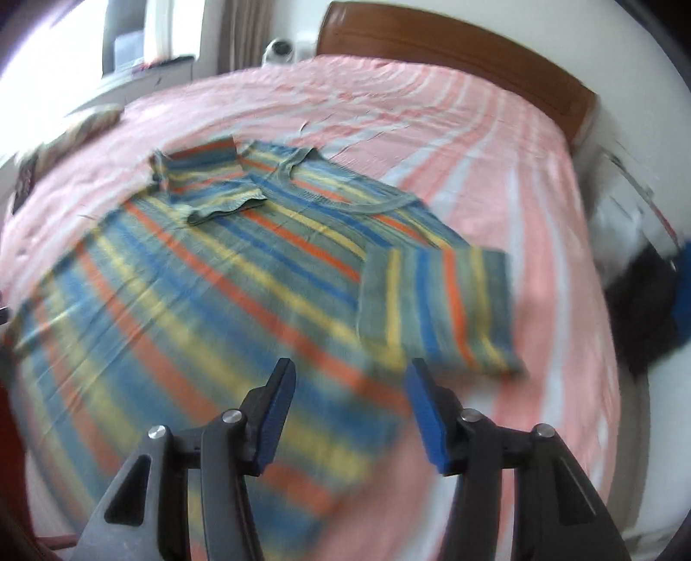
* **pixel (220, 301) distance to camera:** 7.4 inches.
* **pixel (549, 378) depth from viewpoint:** 7.6 inches.
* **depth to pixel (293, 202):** 10.9 inches.
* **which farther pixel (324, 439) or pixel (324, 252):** Pixel (324, 252).
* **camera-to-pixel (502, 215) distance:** 13.4 inches.
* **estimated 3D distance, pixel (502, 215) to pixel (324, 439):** 14.9 inches.
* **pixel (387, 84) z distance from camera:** 37.8 inches.
